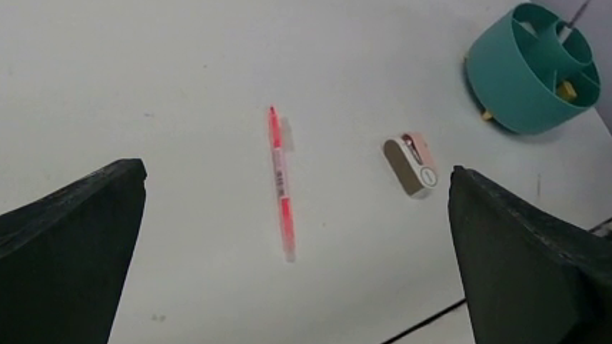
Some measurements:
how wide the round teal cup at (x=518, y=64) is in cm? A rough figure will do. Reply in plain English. Roughly 15 centimetres.
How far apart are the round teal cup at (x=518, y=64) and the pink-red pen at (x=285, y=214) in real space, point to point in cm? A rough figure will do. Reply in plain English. Around 32 centimetres, point to point.
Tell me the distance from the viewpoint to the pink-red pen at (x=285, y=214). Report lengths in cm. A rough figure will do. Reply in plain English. Maybe 48 centimetres.
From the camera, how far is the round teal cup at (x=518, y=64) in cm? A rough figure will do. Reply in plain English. Its depth is about 62 centimetres.
